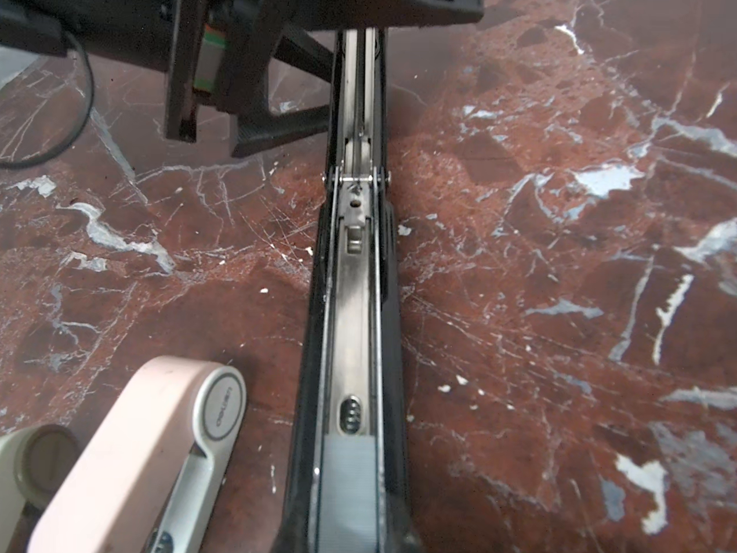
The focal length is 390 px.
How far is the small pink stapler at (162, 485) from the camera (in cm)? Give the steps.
True size ≈ 4.1 cm
Opposite edges: (80, 457), (213, 503)
Size in pixels = √((213 - 80)² + (503 - 457)²) = 141 px
Depth = focal length × true size / size in pixels = 390 × 4.1 / 141 = 11.3 cm
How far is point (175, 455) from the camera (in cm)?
11.6
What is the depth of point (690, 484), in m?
0.099
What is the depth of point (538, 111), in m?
0.177
